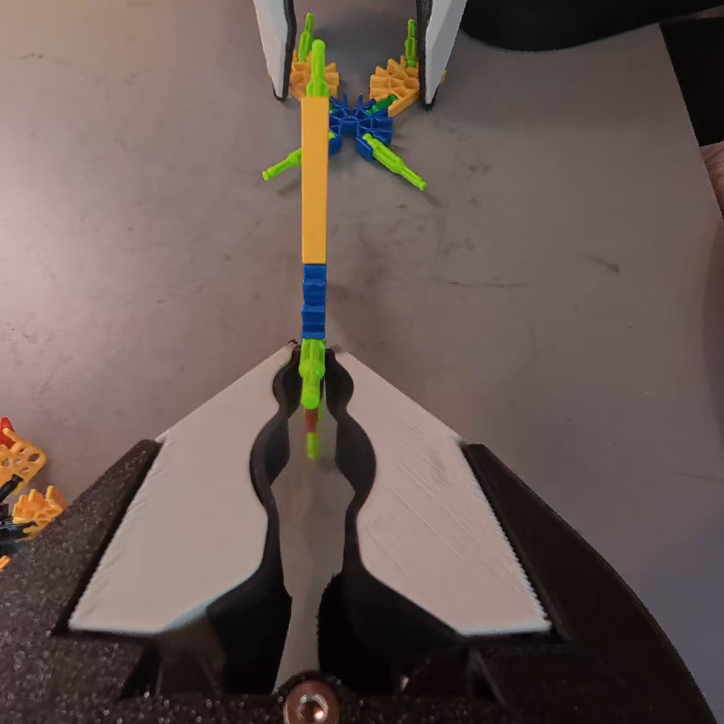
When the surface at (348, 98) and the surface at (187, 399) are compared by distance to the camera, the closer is the surface at (187, 399).
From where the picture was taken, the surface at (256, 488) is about 3.3 in away.
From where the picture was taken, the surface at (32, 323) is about 7.1 in away.
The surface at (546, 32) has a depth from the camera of 10.1 in.
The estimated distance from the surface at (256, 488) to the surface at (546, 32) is 10.6 in.
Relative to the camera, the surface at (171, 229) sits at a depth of 8.0 in.
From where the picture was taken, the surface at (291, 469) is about 6.4 in away.
